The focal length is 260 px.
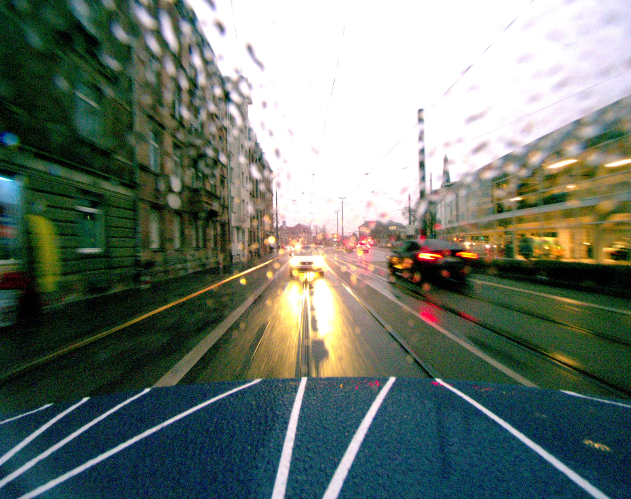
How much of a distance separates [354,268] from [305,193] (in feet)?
89.3

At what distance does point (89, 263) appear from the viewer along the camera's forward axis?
7.94m

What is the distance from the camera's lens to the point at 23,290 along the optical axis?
192 inches

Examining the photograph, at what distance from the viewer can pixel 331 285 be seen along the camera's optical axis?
34.7 feet

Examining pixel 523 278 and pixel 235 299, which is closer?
pixel 235 299

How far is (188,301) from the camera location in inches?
323

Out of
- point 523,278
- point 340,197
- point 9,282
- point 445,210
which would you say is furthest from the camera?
point 340,197

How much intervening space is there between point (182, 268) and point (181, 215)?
115 inches

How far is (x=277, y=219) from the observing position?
5309 cm

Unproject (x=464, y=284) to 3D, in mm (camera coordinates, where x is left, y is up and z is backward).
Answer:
(-4329, -1008, -7848)

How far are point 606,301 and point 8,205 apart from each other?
1549cm

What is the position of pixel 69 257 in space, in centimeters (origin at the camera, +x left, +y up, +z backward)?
(701, -22, -714)

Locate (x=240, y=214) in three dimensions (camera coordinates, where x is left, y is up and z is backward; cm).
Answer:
(721, 336, -2452)

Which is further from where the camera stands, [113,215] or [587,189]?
[587,189]

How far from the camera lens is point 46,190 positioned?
649 centimetres

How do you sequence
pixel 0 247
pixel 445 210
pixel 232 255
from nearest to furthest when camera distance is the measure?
pixel 0 247 < pixel 232 255 < pixel 445 210

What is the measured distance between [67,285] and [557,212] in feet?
69.3

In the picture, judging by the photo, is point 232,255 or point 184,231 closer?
point 184,231

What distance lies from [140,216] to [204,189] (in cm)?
475

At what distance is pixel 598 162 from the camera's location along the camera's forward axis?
43.1 feet

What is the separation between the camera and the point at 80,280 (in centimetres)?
749

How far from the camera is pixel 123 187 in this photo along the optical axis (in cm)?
934

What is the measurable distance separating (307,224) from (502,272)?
4241 cm
